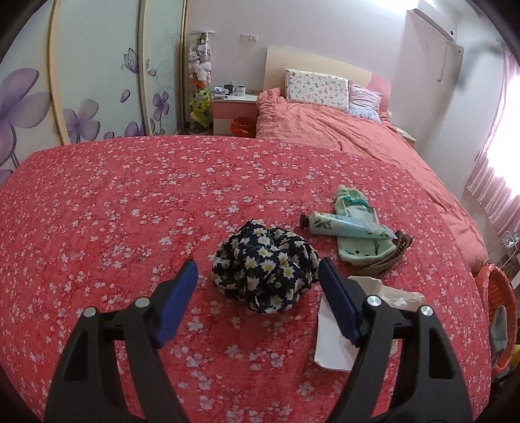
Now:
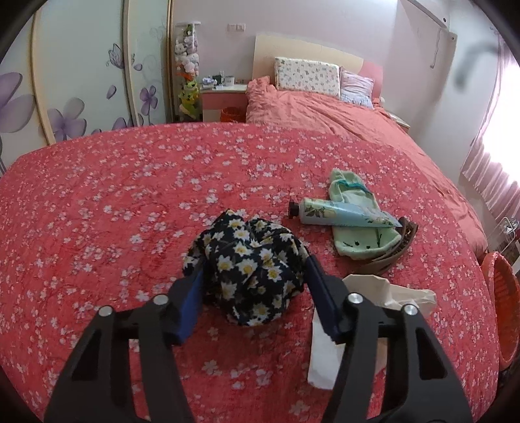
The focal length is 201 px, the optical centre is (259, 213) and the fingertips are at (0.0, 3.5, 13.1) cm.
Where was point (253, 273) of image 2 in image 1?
[272, 271]
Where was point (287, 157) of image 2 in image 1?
[298, 174]
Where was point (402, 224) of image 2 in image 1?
[397, 236]
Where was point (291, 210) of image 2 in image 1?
[302, 222]
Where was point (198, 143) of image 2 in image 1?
[218, 157]
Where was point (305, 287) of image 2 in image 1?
[313, 286]
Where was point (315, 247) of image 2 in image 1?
[321, 254]
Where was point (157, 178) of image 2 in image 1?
[182, 187]
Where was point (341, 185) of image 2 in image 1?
[346, 201]
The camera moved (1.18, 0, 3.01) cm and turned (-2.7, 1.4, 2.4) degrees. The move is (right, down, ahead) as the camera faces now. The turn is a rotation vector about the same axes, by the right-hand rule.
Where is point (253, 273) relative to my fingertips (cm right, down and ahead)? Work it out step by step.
In image 1: (272, 271)
Lens distortion: too large to triangulate
Depth ≈ 10.3 cm
Right of the camera = (x - centre x) · depth / focal length = (253 - 259) · 10.3 / 201 = -0.3 cm
Down from the camera = (y - centre y) · depth / focal length = (273 - 213) · 10.3 / 201 = 3.1 cm
From the fingertips = (right, down, depth) - fingertips = (-0.3, 3.1, 10.3) - (0.0, 3.5, 13.1) = (-0.3, -0.4, -2.8) cm
If I closed now, would that point be between the fingertips? maybe
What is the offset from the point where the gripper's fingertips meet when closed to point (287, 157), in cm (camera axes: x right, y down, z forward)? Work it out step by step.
In image 1: (298, 174)
Lens distortion: small
Without the rotation = (298, 174) rotated by (2.7, -1.4, -2.4) degrees = (291, 163)
Disparity in y = 163 - 157 = 6 px, too small to triangulate
Depth ≈ 26.1 cm
Right of the camera ≈ 3.8 cm
Down from the camera ≈ -7.4 cm
From the fingertips = (right, down, depth) - fingertips = (3.8, -7.4, 26.1) - (0.0, 3.5, 13.1) = (3.8, -10.9, 13.0) cm
If I closed now, would that point be between the fingertips? no
